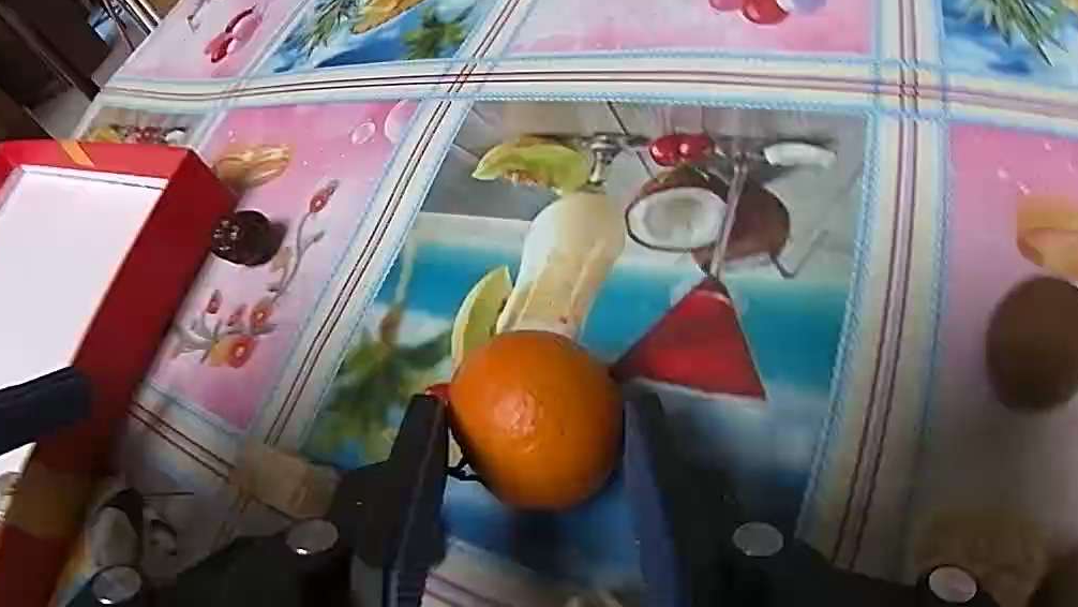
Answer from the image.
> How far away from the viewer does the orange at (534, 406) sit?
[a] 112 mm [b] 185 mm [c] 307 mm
a
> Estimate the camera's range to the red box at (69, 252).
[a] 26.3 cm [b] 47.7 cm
a
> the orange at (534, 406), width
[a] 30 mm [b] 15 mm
a
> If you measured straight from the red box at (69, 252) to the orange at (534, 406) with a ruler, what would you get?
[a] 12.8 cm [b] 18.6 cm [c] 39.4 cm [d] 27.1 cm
d
